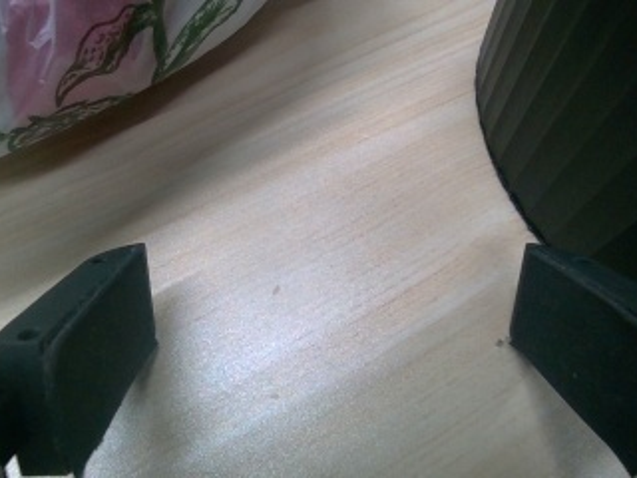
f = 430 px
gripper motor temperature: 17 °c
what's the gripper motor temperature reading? the gripper motor is reading 17 °c.
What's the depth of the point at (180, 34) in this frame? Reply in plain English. From the look of it, the point at (180, 34) is 9.6 centimeters from the camera.
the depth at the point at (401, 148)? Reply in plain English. The camera is separated from the point at (401, 148) by 13.0 centimeters.
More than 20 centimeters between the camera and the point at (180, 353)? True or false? False
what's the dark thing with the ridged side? it looks like the side of a dark ribbed container, maybe a bin or a pot.
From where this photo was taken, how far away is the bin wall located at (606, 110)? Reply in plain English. The range from the camera to the bin wall located at (606, 110) is 8.6 centimeters.
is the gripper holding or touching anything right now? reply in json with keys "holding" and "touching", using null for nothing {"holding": null, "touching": null}
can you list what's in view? there's a pale wood-grain surface, a shiny floral-patterned item, a dark ribbed container and the two dark gripper fingers.
